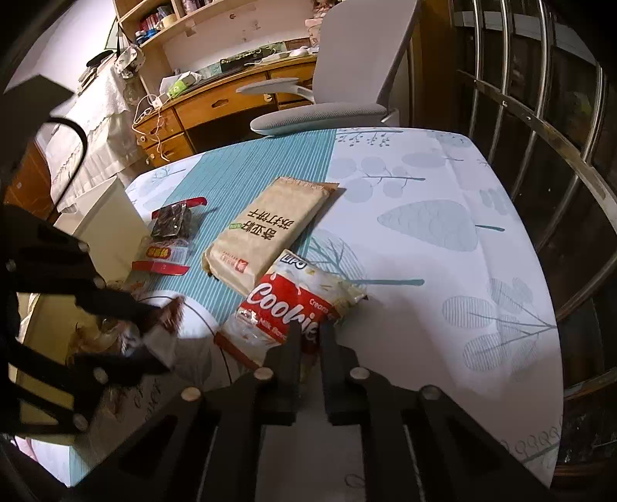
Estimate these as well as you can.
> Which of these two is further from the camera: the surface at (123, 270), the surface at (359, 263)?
the surface at (123, 270)
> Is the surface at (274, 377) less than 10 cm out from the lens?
yes
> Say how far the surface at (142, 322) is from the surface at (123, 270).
roughly 12.9 cm
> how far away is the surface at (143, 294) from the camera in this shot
roughly 18.6 cm
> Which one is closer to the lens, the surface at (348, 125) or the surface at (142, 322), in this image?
the surface at (142, 322)
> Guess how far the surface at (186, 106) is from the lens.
roughly 78.3 cm
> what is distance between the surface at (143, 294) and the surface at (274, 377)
roughly 18.3 cm
